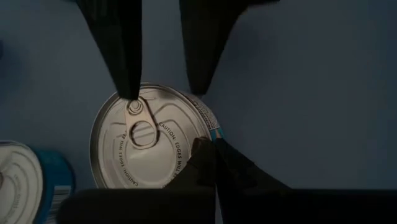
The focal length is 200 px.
Input: Distance of the silver lid at pixel (145, 140) from the lens?
a. 62 mm
b. 120 mm
c. 32 mm
Output: b. 120 mm
Input: Which is the far one, the spot at (170, 133) or the spot at (236, 109)?
a. the spot at (236, 109)
b. the spot at (170, 133)
Output: a. the spot at (236, 109)
Input: Of the spot at (26, 119) and the spot at (327, 155), which lies nearer to the camera?
a. the spot at (327, 155)
b. the spot at (26, 119)
Output: a. the spot at (327, 155)
Input: I need to know if the spot at (271, 89) is closer than 110 mm to the camera.
a. Yes
b. No
Output: b. No
Input: Check if the spot at (167, 13) is closer to camera than the spot at (346, 86).
a. Yes
b. No
Output: b. No
Input: distance between the silver lid at pixel (145, 140) and the spot at (170, 133) (millimetres)? Roughly is fine.
Output: 16 mm
